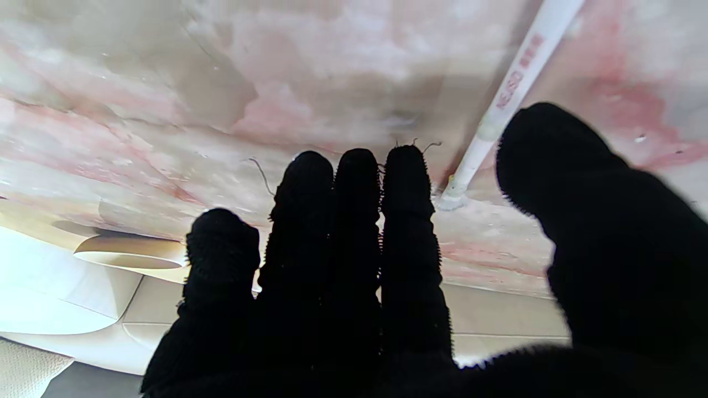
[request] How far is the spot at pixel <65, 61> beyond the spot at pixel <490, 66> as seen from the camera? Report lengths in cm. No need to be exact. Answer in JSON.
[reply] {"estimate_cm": 3}
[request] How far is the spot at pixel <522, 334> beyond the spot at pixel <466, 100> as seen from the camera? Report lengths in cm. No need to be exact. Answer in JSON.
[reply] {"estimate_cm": 29}
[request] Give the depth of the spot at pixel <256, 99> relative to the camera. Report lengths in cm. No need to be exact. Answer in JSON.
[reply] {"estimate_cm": 13}
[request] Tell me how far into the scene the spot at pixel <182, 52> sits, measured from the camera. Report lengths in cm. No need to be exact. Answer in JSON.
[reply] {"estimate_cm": 11}
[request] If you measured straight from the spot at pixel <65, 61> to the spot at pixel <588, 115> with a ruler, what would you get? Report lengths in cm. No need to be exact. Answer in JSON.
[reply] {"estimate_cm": 21}
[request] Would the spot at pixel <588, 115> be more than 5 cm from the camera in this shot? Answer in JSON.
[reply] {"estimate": true}
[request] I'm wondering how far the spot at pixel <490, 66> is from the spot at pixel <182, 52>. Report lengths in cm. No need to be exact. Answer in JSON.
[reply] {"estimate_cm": 11}
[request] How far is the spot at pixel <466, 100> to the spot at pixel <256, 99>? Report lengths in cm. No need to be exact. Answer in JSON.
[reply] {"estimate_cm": 8}
